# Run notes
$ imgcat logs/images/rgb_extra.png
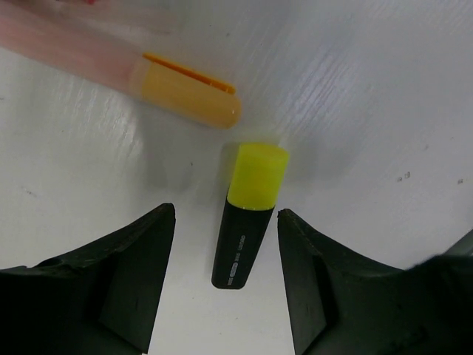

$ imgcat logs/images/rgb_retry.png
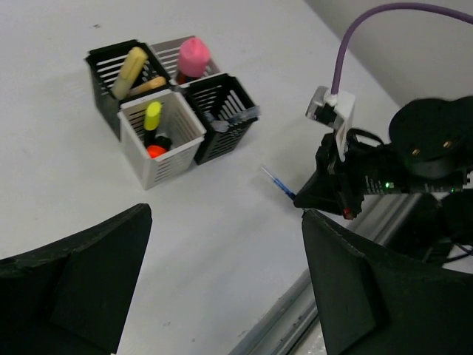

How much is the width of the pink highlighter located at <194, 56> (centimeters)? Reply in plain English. Edge to edge, the pink highlighter located at <194, 56> spans 3.9 cm.
